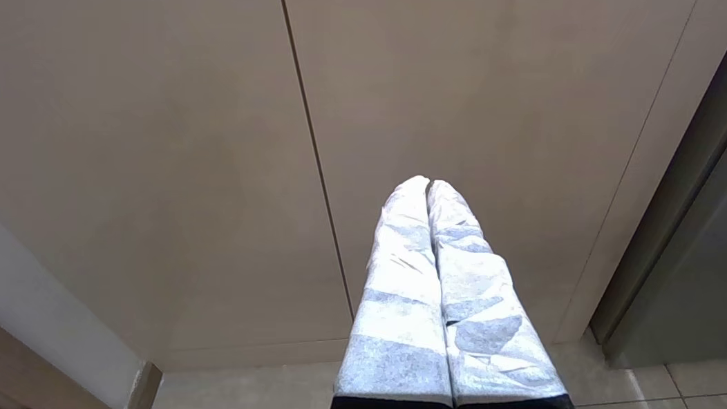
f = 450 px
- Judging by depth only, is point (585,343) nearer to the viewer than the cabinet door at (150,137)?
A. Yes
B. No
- B
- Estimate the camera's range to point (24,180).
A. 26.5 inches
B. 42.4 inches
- A
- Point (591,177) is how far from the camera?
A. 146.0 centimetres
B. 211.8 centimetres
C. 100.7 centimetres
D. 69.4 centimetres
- D
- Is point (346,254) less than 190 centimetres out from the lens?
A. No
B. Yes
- B
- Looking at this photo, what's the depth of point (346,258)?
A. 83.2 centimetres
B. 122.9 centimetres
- A
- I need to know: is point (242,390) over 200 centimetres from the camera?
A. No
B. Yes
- A
